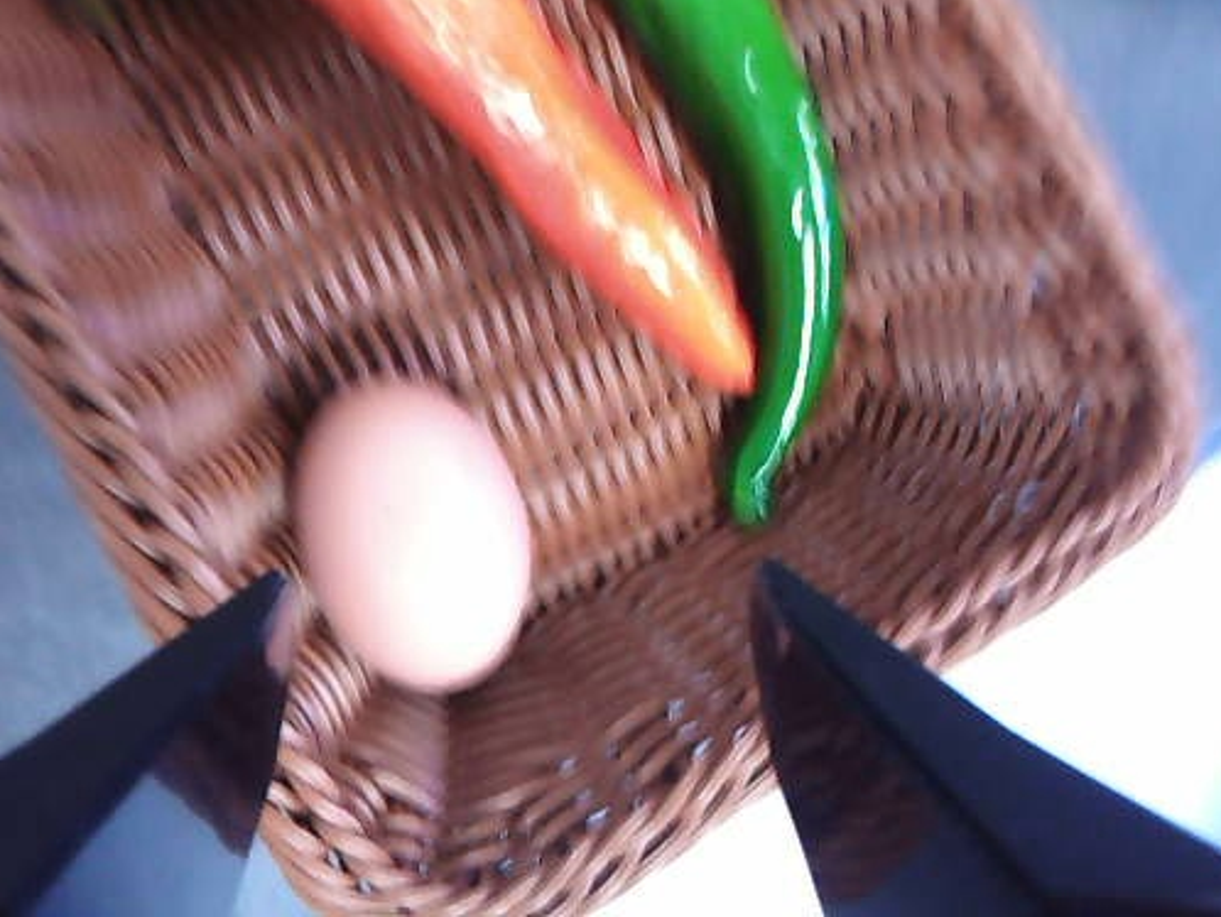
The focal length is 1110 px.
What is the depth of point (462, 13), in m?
0.224
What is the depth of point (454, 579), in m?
0.211
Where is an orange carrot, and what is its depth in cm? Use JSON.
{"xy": [508, 84], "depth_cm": 22.9}
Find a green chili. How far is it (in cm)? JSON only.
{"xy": [729, 84], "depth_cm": 23.8}
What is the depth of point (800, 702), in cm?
10.7
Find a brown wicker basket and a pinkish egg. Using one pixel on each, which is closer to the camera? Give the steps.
Brown wicker basket: at (45, 231), depth ≈ 18.9 cm
Pinkish egg: at (413, 530), depth ≈ 21.0 cm
Depths: 18.9 < 21.0
Closer to the camera: brown wicker basket
